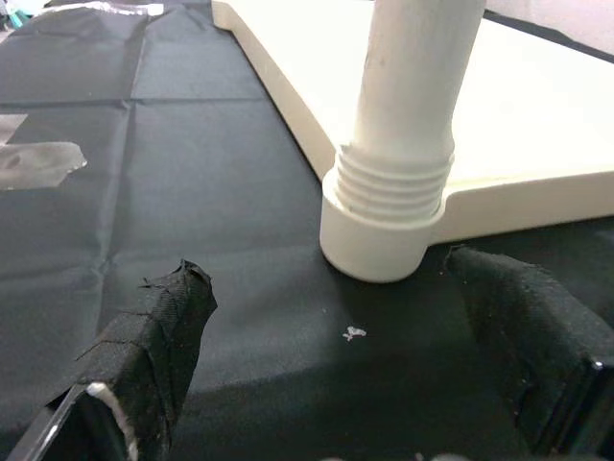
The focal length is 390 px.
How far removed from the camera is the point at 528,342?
7.3 centimetres

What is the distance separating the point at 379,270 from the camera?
0.186 m

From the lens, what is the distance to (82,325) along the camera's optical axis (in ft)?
0.518

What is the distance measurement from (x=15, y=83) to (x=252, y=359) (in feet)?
1.183

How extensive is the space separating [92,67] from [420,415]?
0.434 metres

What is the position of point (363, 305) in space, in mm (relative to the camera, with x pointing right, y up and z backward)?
(25, -35, -182)

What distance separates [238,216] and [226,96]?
0.182m

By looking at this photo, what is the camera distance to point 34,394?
5.29 inches

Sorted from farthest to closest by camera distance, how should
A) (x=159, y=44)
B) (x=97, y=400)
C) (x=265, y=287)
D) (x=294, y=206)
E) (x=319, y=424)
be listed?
(x=159, y=44), (x=294, y=206), (x=265, y=287), (x=319, y=424), (x=97, y=400)

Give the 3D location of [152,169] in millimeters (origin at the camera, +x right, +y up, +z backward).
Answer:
(-105, 41, -255)

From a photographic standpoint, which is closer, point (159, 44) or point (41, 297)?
point (41, 297)

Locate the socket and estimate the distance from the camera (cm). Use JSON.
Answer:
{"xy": [378, 225], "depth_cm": 16.9}

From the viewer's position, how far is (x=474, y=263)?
9.5 centimetres

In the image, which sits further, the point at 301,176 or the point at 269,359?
the point at 301,176

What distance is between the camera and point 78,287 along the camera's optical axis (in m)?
0.173

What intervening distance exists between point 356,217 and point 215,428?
100 mm

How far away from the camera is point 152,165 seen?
0.258 metres

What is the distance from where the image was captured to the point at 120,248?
196 mm
